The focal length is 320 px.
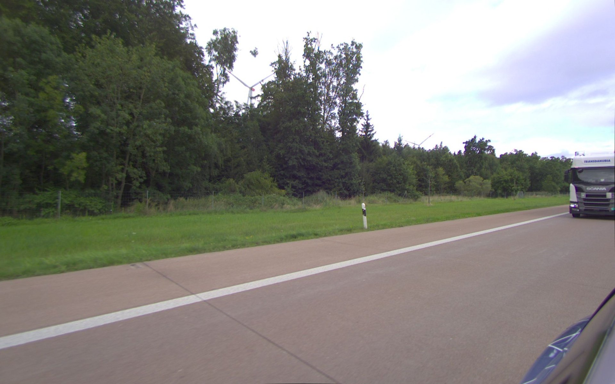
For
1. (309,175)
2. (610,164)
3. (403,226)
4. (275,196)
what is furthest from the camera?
(309,175)

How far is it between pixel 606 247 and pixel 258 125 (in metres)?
58.6

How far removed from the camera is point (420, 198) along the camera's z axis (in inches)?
2198

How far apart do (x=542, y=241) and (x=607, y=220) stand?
10141mm

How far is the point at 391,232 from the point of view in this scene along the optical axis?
11127 millimetres

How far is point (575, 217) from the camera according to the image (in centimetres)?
1777

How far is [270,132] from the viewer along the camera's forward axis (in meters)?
56.8

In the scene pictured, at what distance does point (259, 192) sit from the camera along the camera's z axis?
3966 centimetres

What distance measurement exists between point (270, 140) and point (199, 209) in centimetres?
3338

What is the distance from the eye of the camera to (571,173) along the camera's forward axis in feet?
61.9

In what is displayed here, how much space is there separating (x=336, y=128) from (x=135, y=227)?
40.8 m

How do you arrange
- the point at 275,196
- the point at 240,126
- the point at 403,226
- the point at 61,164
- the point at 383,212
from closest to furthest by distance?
1. the point at 403,226
2. the point at 61,164
3. the point at 383,212
4. the point at 275,196
5. the point at 240,126

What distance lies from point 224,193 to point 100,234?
24190mm

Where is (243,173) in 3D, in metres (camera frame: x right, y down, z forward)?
(-7.58, -1.77, 40.59)

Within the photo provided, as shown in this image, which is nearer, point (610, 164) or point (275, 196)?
point (610, 164)

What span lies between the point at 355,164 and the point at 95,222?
126 feet

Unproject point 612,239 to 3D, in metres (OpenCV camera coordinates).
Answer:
(9.45, 1.51, 9.73)

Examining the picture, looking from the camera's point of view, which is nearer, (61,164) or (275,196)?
(61,164)

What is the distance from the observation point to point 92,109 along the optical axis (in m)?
21.4

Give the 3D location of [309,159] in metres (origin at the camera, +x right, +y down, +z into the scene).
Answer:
(1.01, -4.20, 48.28)

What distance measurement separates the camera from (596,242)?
919 cm

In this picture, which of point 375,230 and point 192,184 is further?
point 192,184

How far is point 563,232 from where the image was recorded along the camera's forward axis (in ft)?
37.1
